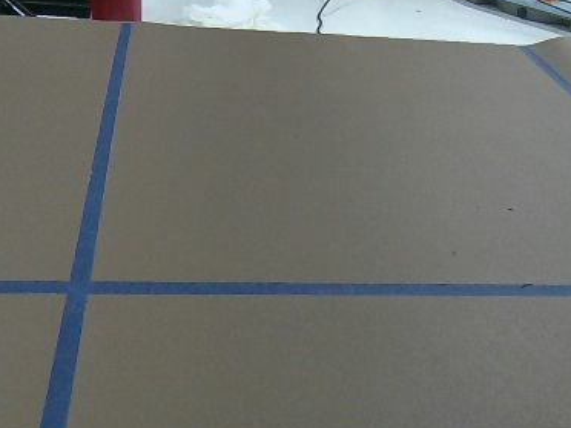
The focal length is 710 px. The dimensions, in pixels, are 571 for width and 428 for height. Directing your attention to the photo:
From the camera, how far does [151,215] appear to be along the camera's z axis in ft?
1.35

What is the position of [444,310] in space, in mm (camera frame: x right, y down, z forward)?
(81, 50, 367)

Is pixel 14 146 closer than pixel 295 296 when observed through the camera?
No

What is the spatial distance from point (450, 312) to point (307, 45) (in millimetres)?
386

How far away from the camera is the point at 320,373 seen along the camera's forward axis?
1.049 ft

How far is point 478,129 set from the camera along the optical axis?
0.56m

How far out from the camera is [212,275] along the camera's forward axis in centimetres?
37.2

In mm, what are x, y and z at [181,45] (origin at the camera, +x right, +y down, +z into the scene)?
(-94, -153, 650)

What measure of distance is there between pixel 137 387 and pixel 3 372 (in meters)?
0.06

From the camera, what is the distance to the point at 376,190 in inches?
18.27

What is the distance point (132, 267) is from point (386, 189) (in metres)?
0.18

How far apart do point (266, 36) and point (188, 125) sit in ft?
0.70

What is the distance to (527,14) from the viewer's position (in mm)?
1196

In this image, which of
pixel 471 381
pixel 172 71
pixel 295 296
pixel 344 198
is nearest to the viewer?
pixel 471 381

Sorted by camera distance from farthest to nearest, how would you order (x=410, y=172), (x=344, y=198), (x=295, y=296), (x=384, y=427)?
(x=410, y=172) → (x=344, y=198) → (x=295, y=296) → (x=384, y=427)

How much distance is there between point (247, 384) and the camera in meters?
0.31

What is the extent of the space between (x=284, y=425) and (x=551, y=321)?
16.0cm

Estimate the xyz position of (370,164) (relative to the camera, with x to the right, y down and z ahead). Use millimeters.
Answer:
(59, -34, 494)

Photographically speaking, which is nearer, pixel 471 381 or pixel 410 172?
pixel 471 381

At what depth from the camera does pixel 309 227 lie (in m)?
0.42

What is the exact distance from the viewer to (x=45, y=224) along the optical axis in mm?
394

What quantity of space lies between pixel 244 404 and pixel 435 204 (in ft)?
0.69
